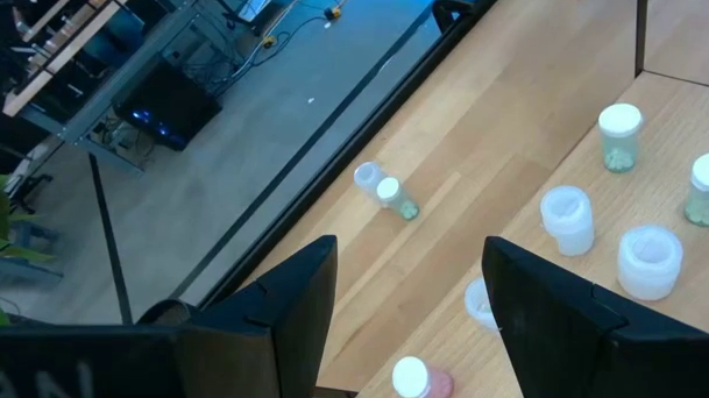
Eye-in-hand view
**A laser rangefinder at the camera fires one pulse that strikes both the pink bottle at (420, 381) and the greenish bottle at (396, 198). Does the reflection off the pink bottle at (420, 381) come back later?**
no

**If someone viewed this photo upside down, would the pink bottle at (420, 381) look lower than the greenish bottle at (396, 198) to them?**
no

